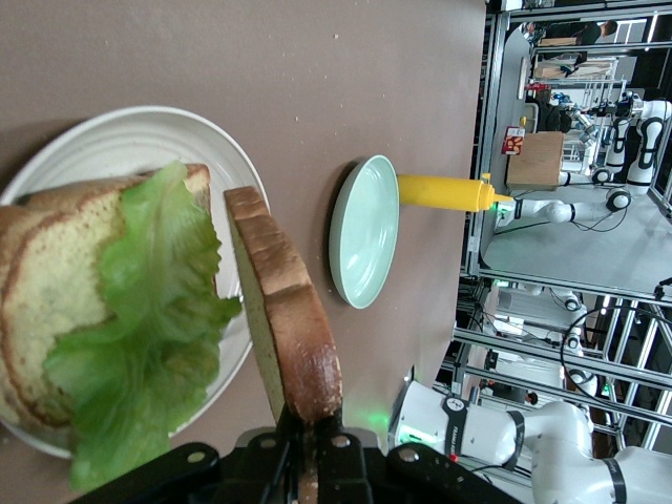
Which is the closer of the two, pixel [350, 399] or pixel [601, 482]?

pixel [350, 399]

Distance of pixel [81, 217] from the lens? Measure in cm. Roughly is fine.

17 cm

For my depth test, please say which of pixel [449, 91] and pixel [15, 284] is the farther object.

pixel [449, 91]

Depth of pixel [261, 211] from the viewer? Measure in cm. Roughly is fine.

17 cm

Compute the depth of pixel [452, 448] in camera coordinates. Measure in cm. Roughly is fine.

88 cm

